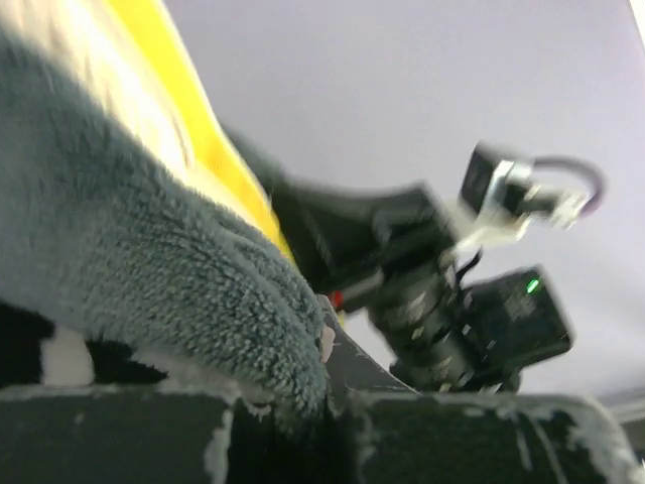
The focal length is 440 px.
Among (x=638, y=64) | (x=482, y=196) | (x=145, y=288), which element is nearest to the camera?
(x=145, y=288)

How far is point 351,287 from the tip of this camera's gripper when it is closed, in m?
0.124

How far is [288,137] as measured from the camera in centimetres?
70.3

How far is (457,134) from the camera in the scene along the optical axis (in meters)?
0.658

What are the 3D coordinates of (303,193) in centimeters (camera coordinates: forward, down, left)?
(26.9, -3.0, 1.2)

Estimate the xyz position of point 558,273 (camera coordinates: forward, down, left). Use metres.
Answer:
(0.709, 0.051, -0.380)

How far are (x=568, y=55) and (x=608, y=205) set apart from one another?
22.7 cm

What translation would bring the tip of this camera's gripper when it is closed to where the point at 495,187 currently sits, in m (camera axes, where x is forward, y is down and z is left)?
(0.114, -0.052, -0.109)

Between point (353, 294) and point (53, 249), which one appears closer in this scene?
point (53, 249)

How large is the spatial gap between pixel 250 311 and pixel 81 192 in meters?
0.035

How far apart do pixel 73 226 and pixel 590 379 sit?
0.895 meters

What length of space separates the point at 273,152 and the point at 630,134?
52.3cm

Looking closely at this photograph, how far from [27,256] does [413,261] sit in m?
0.229

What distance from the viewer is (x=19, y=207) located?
0.072 metres

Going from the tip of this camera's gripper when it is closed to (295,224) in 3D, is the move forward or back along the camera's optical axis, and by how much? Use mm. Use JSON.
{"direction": "forward", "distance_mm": 124}

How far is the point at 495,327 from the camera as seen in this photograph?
0.298 meters

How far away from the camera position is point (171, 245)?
0.072 meters

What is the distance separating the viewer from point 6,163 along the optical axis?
0.072m

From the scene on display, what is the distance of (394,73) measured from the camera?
25.30 inches

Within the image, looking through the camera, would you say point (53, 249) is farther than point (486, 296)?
No

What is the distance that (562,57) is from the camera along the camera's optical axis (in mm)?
601

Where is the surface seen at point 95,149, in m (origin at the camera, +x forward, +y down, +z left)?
(0.072, -0.016, 0.038)

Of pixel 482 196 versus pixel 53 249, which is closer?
pixel 53 249

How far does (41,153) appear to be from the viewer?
2.85 inches

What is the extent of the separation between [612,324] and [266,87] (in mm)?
681

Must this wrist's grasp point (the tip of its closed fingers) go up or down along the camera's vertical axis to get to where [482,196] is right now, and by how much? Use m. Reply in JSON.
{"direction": "up", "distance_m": 0.047}

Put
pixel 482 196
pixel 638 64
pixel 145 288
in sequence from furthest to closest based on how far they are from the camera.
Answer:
pixel 638 64 > pixel 482 196 > pixel 145 288
